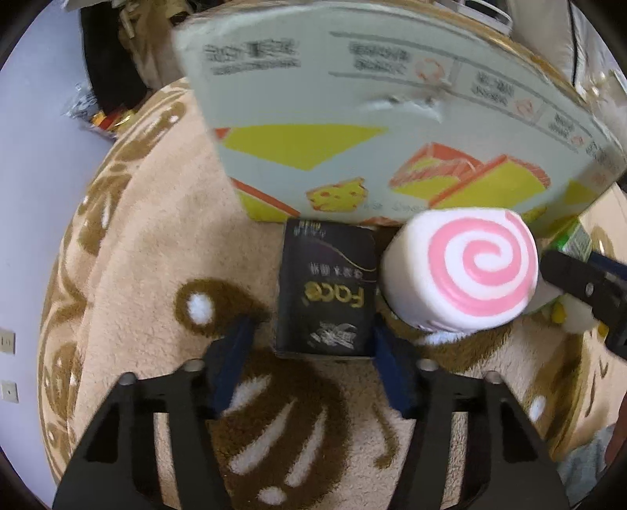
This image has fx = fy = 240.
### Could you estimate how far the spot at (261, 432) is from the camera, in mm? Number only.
101

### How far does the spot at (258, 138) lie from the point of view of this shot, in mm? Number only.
78

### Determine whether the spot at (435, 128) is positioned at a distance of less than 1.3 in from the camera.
no

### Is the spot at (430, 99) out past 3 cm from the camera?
yes

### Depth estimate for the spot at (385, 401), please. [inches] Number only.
4.3

